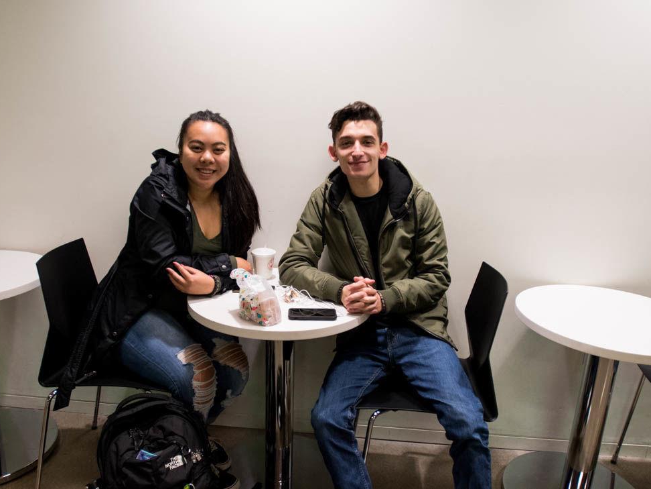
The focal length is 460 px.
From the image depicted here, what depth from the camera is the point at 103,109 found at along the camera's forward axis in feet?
6.38

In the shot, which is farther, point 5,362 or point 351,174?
point 5,362

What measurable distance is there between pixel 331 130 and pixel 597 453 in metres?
1.59

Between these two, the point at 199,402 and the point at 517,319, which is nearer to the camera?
the point at 199,402

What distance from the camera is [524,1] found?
1.72 metres

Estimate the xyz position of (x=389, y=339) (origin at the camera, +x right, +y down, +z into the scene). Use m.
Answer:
(0.24, 0.35, 1.71)

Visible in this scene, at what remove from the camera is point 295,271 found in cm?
167

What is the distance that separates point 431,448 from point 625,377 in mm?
925

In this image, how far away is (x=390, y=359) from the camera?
169cm

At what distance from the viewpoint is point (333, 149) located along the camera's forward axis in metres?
1.77

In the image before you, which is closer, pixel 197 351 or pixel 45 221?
pixel 197 351

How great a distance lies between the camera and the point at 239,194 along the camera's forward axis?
6.07ft

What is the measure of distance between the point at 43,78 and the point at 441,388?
2.02m

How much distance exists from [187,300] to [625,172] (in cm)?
179

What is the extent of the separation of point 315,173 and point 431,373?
0.92 m

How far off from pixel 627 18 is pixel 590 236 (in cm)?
83

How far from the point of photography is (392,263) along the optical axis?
177 cm

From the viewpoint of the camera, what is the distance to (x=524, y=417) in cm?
215

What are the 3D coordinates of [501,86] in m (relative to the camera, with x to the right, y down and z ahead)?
(0.69, -0.61, 1.80)

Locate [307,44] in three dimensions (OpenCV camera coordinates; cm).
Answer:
(-7, -79, 181)

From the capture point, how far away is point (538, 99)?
1800 mm
